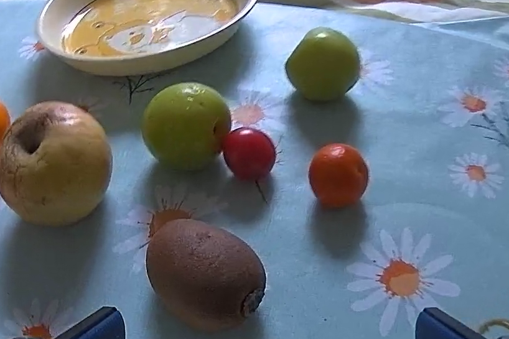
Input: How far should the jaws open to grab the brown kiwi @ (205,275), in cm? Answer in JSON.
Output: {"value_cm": 6}
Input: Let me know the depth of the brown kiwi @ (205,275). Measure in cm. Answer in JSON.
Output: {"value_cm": 21}
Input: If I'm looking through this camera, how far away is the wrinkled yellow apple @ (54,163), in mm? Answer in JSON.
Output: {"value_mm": 224}
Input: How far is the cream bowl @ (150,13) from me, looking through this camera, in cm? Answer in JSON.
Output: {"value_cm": 39}
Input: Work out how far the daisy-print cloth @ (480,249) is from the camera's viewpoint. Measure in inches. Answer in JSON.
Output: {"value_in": 10}
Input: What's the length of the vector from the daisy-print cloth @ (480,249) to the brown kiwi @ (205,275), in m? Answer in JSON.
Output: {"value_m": 0.16}
